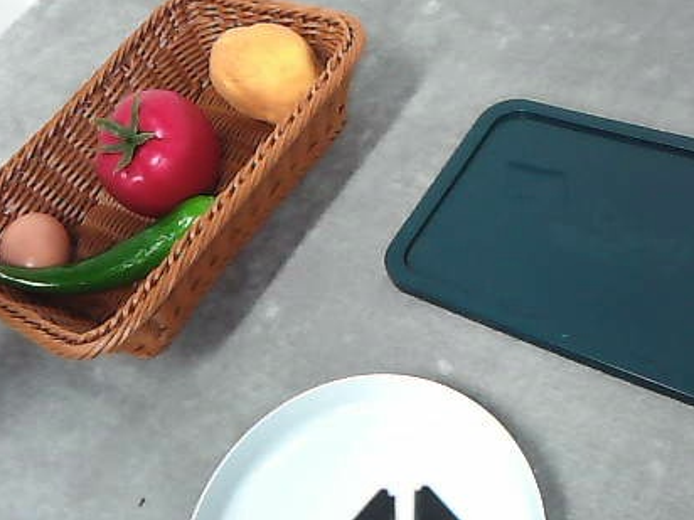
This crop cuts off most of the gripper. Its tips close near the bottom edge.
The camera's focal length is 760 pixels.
From the end effector fingertips to the green pepper it is 0.42 m.
Measured from the camera, the wicker basket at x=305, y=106 is 0.48 m away.
The dark green tray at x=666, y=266 has a depth from the camera of 0.42 m.
The three-part move needed to put the fingertips on the tomato is 0.15 m to the left, 0.00 m up and 0.39 m forward.
The forward offset of the white plate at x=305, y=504 from the gripper's fingertips along the gripper's axis is 0.24 m.
